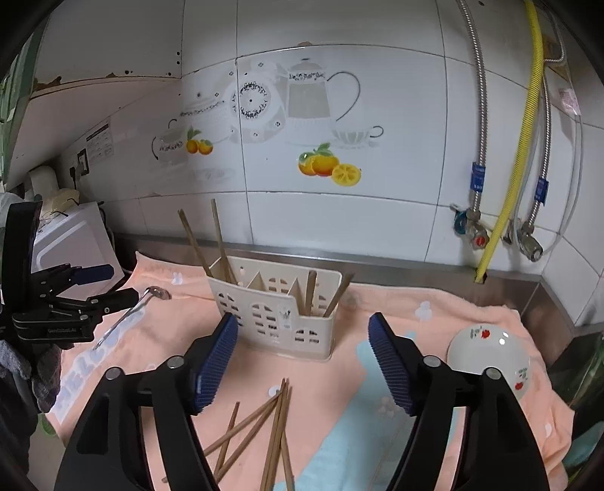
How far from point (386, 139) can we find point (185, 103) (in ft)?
1.191

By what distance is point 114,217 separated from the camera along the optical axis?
1.775ft

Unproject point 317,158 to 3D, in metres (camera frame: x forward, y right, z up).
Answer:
(0.341, 0.025, 0.153)

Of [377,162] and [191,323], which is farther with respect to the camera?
[191,323]

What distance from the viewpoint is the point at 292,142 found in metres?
0.335

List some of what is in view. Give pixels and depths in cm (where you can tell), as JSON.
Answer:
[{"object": "metal spoon", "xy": [132, 308]}, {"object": "cream plastic utensil caddy", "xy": [272, 310], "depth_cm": 30.7}]

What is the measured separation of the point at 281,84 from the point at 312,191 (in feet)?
0.616

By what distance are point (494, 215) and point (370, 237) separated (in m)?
0.240

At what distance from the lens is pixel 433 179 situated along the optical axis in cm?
30.7

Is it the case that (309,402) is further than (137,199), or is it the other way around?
(137,199)

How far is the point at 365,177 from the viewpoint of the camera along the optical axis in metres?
0.338

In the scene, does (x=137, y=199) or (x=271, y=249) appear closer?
(x=271, y=249)

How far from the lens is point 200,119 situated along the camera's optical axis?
34.0 cm

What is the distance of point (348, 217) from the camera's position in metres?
0.381

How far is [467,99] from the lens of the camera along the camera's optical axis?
0.720 ft

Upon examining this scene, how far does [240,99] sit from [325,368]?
0.462 m

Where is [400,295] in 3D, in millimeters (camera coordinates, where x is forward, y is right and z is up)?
(391, 179, -70)

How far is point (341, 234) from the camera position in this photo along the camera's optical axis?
15.78 inches
